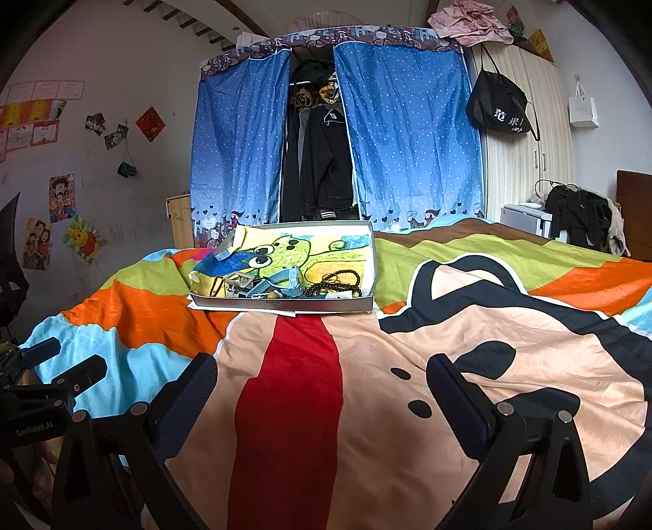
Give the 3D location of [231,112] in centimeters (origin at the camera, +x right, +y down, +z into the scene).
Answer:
(-51.3, -96.9, 110.7)

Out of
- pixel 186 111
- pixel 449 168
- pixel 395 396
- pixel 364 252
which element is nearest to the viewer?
pixel 395 396

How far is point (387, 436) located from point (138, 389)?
31.9 cm

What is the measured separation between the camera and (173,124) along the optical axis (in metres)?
2.06

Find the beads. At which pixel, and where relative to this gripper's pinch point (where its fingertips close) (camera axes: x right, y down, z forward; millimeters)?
[336, 283], offset (25, -36, 316)

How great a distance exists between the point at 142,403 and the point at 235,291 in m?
0.40

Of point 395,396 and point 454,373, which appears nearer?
point 454,373

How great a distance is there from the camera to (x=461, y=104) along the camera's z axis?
85.9 centimetres

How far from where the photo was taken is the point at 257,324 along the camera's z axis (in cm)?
41.3

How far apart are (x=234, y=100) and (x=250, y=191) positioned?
0.58 metres

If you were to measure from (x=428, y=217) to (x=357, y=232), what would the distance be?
0.71m

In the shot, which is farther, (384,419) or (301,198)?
(301,198)

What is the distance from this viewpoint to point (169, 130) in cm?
203.8

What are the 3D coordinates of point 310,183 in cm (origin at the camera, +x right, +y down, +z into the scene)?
(-5.9, -50.9, 120.2)

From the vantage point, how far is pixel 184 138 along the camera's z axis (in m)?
2.22

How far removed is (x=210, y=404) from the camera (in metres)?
0.25

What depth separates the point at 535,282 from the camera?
365mm

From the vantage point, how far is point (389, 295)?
429 mm
